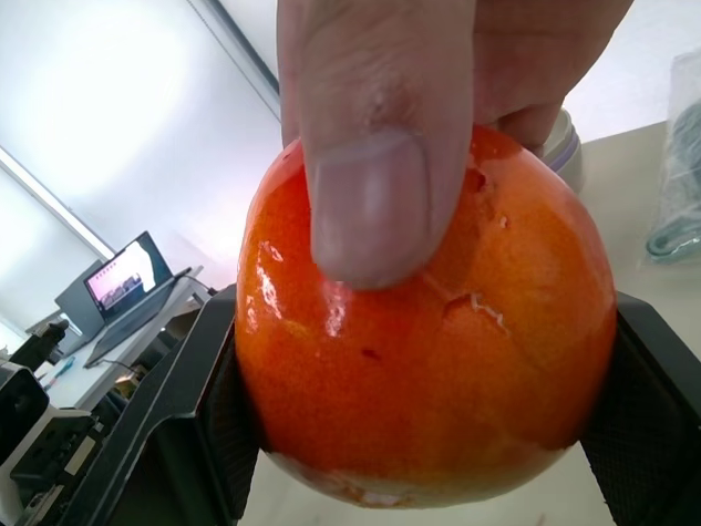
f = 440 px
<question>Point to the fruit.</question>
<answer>(x=424, y=331)</answer>
